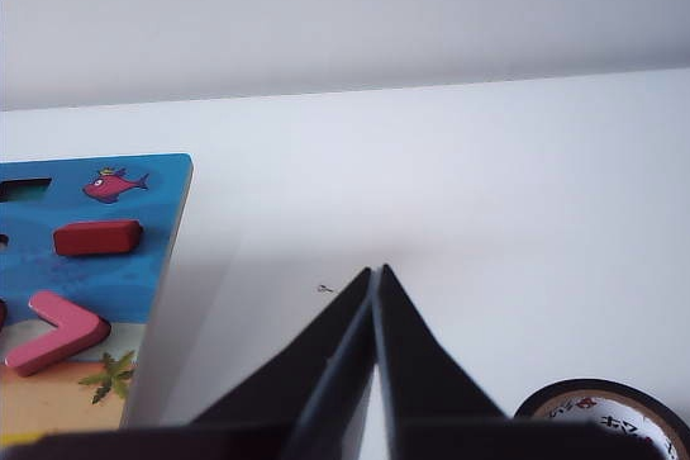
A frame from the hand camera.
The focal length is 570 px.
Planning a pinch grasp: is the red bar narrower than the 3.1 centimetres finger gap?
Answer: Yes.
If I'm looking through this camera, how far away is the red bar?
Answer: Roughly 25 centimetres from the viewpoint.
